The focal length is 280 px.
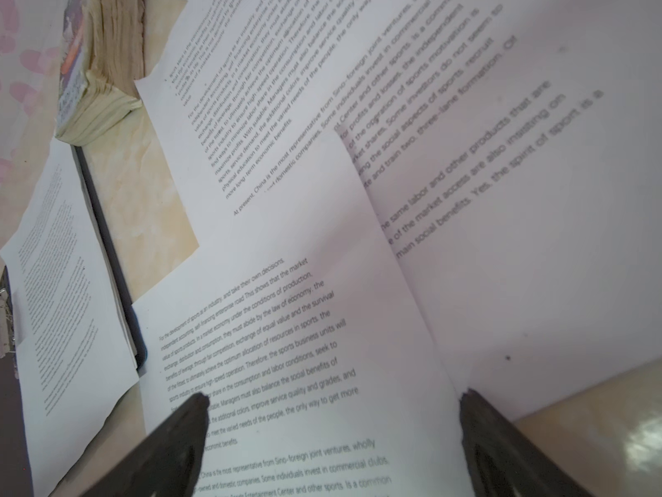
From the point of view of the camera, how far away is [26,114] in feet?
1.411

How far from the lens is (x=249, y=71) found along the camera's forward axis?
0.165 m

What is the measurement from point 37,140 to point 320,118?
46.5 cm

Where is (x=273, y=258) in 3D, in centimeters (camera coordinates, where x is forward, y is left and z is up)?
(14.5, 3.0, -0.5)

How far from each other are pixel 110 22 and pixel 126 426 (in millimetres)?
286

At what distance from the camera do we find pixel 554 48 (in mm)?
91

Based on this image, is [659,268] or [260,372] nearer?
[659,268]

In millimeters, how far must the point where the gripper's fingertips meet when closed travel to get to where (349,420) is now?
31

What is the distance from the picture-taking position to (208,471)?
0.528ft

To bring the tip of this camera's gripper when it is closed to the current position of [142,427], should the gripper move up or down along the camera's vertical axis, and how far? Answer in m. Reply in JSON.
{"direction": "down", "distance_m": 0.069}

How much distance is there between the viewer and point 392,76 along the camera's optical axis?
119 mm

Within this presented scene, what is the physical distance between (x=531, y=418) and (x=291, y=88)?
0.544ft

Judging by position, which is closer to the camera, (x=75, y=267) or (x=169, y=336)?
(x=169, y=336)

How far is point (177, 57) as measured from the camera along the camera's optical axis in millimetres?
206

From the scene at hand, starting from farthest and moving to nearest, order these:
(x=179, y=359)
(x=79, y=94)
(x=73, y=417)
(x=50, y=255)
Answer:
(x=50, y=255) → (x=73, y=417) → (x=79, y=94) → (x=179, y=359)

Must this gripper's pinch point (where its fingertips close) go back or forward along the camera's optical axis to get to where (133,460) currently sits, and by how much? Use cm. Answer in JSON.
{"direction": "back", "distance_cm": 2.8}

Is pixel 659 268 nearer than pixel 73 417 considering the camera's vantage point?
Yes

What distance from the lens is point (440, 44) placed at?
0.359ft

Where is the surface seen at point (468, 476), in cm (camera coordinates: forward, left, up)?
(9.5, -4.7, -7.3)

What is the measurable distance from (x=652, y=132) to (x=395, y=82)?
0.270 ft

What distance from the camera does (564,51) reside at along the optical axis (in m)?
0.089

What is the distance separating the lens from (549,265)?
88mm

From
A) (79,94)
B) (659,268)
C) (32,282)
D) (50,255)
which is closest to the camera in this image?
(659,268)

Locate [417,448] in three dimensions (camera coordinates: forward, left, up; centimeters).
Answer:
(10.4, -3.2, -7.0)

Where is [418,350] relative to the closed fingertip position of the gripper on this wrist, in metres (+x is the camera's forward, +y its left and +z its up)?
(0.012, -0.034, 0.014)

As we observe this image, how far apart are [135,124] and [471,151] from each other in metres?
0.261

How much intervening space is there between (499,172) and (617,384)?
0.220 feet
